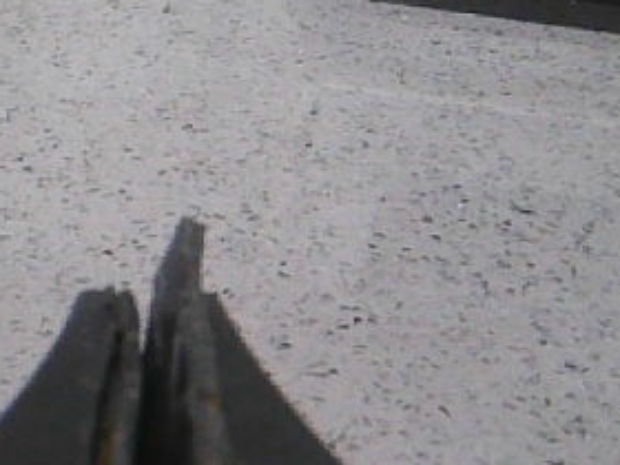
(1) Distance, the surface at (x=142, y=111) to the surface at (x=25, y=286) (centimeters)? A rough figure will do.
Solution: About 8cm, straight-line.
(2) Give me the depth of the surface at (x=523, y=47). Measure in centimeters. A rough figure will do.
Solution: 38cm.
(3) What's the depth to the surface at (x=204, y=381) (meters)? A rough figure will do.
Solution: About 0.10m.
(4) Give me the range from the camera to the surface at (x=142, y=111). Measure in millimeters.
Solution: Its depth is about 295mm.
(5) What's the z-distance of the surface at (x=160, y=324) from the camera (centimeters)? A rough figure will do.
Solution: It's roughly 12cm from the lens.
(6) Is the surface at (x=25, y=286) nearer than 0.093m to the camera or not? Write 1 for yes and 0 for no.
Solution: 0
